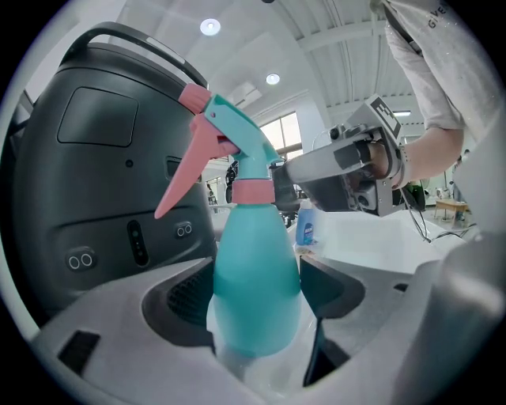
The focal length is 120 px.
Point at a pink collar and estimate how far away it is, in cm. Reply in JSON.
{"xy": [251, 191], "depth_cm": 8.2}
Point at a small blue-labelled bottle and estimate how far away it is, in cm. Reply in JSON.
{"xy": [307, 228], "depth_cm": 27.4}
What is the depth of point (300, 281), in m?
0.080
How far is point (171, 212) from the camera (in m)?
0.247
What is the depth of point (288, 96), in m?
3.718
